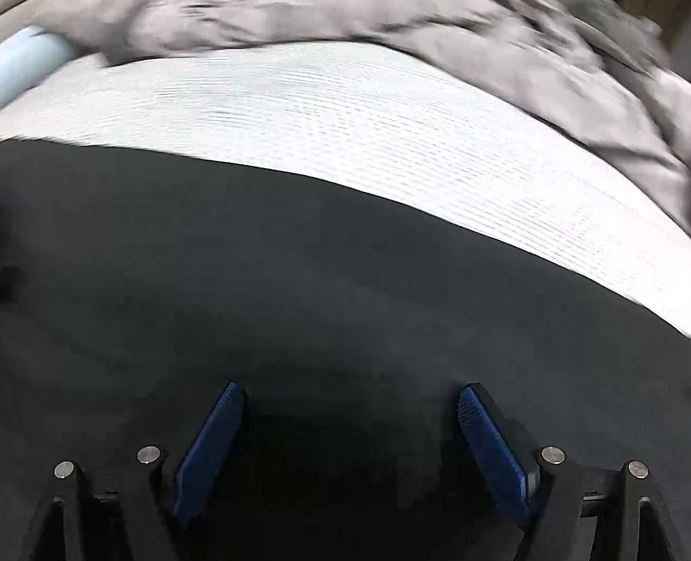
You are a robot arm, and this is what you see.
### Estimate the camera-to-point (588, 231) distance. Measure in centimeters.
roughly 25.3 centimetres

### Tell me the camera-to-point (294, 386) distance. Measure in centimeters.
roughly 13.1 centimetres

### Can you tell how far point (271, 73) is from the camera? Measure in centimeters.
roughly 34.7 centimetres

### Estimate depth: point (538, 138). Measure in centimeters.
roughly 34.6 centimetres

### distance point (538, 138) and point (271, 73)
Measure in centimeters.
roughly 34.7 centimetres

